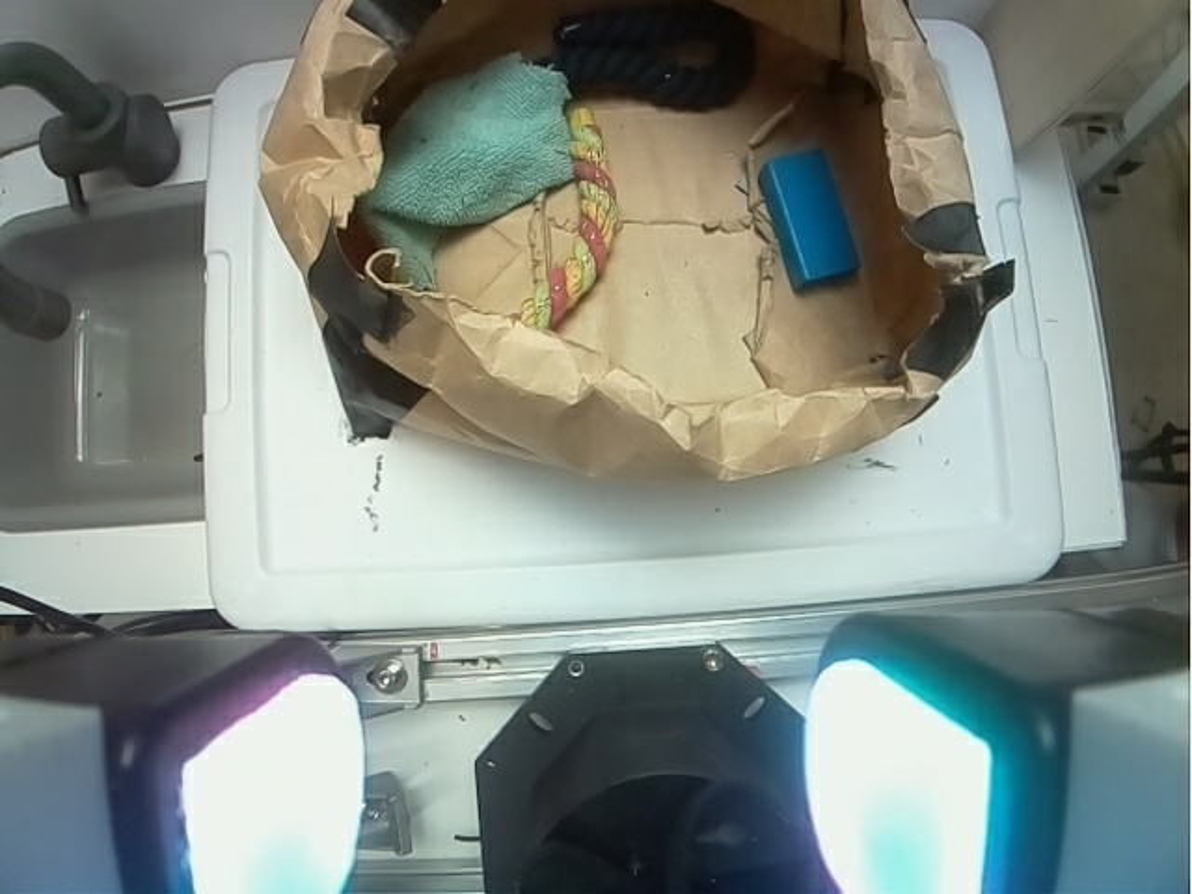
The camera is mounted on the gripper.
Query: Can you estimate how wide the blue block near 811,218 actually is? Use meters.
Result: 0.034 m
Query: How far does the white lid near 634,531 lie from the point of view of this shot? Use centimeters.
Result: 29.1 cm
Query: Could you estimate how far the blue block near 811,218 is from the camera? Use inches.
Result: 11.3 in
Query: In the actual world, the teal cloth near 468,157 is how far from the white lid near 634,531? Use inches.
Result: 7.5 in
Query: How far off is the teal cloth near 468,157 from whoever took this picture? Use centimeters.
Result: 27.7 cm
